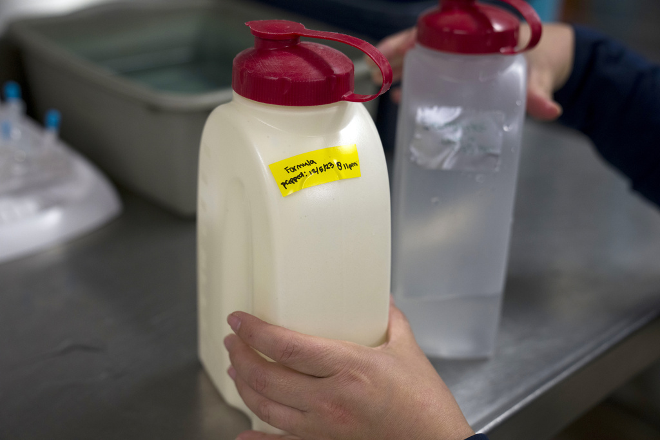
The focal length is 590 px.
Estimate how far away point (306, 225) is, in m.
0.512
